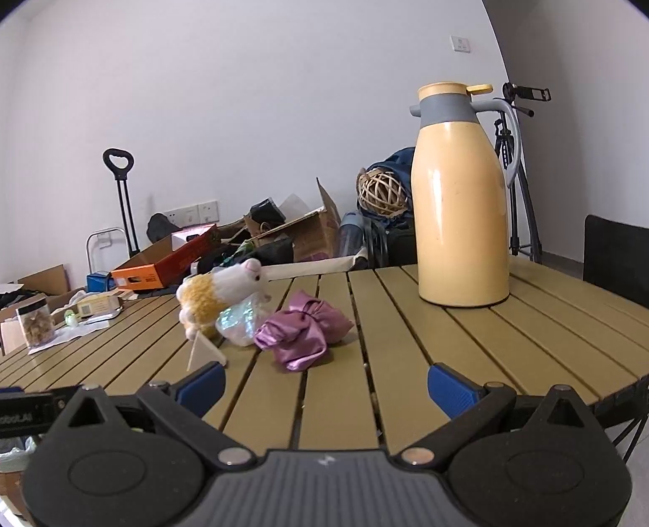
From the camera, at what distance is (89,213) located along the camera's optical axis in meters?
1.246

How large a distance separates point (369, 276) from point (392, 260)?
115 millimetres

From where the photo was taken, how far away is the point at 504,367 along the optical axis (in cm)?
23.5

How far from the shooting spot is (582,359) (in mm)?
210

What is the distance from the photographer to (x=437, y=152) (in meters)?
0.377

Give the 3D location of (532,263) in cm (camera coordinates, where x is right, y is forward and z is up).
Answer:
(44.2, 56.0, 0.9)

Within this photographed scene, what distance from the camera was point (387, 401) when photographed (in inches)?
8.81

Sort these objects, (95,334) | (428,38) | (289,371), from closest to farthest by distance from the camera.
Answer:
1. (289,371)
2. (95,334)
3. (428,38)

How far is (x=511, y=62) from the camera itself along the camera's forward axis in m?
1.665

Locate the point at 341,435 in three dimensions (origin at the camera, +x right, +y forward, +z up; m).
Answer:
(0.011, 0.191, -0.118)

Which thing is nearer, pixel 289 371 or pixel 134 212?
pixel 289 371

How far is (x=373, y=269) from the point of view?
0.704 m

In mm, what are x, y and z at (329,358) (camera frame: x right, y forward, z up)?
(5, 309, -97)

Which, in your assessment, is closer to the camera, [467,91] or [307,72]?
[467,91]

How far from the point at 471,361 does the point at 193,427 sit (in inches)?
10.45

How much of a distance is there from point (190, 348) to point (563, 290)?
1.853 ft

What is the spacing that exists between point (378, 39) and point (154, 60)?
3.490ft

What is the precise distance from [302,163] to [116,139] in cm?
94.9

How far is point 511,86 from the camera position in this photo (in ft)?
2.797

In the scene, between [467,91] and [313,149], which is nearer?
[467,91]

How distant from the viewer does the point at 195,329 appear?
1.213ft

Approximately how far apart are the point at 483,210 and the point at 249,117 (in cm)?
112.6

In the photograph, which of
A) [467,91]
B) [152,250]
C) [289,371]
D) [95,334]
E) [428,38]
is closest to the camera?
[289,371]
